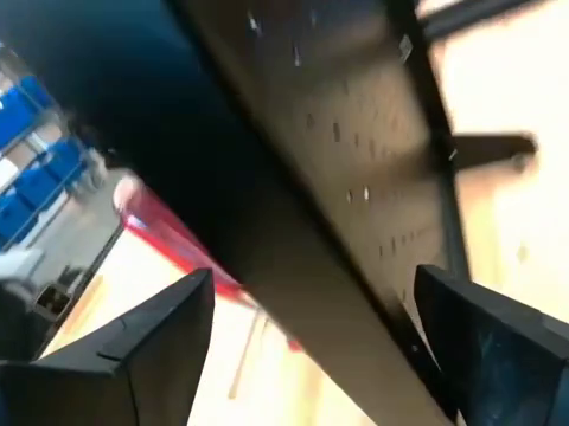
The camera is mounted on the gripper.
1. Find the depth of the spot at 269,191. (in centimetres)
6.6 cm
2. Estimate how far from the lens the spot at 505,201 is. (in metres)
0.328 m
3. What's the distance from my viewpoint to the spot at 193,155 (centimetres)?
6.4 cm
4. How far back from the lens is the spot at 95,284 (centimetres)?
59.1 cm
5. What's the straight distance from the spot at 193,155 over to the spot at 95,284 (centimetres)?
61.1 cm
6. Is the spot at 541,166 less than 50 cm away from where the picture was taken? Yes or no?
yes
